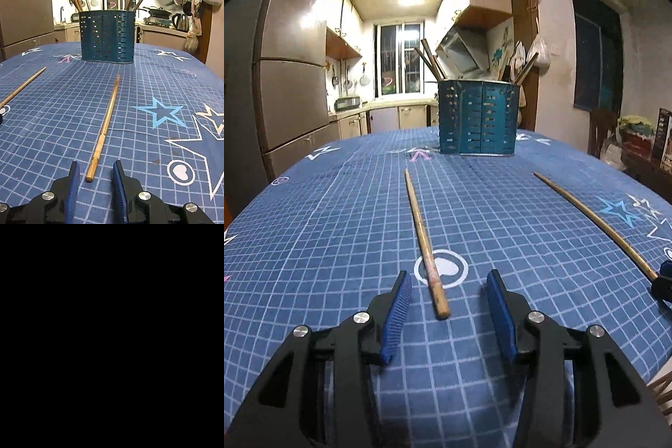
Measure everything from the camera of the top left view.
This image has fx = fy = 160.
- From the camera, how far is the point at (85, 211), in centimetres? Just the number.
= 10
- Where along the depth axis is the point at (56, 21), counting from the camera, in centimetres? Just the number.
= 215
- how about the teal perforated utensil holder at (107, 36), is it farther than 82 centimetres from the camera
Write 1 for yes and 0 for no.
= 0
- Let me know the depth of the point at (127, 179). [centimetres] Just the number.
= 9
